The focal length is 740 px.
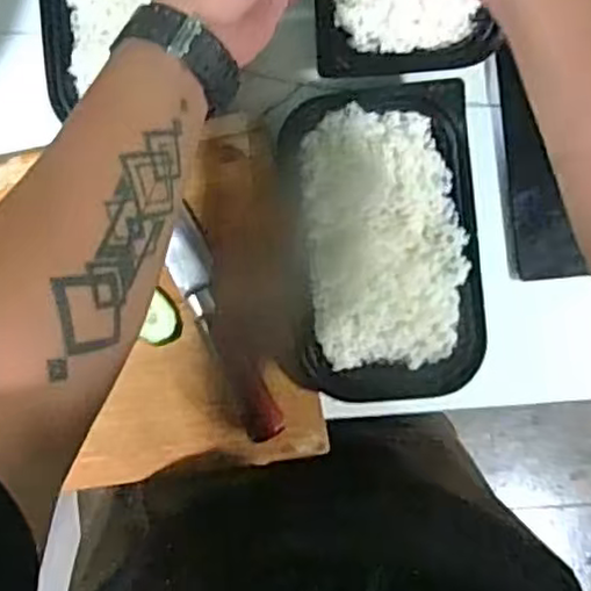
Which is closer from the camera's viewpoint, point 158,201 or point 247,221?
point 158,201

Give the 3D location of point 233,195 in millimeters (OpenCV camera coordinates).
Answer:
(-47, -75, 552)

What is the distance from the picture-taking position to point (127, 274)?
1.141ft

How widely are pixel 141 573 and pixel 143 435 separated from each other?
136 millimetres

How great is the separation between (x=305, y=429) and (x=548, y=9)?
13.22 inches

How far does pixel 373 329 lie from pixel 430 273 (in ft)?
0.19

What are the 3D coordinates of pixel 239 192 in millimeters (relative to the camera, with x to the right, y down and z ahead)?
(-42, -77, 552)

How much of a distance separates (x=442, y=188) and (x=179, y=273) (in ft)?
0.66

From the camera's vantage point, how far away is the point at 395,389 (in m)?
0.59

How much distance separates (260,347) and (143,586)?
0.765 ft

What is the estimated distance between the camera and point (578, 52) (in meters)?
0.38

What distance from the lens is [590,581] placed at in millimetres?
1678

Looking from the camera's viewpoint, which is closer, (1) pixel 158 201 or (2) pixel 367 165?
(1) pixel 158 201

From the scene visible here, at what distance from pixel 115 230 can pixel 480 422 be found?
137.3 centimetres

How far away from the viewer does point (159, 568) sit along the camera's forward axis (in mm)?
642

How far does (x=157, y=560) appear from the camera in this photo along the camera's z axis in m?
0.64

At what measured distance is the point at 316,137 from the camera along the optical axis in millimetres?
547

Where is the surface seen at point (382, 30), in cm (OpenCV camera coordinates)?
(6.3, -19.5, 54.4)

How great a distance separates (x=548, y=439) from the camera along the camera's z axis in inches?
63.53

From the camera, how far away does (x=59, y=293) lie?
31.6 centimetres
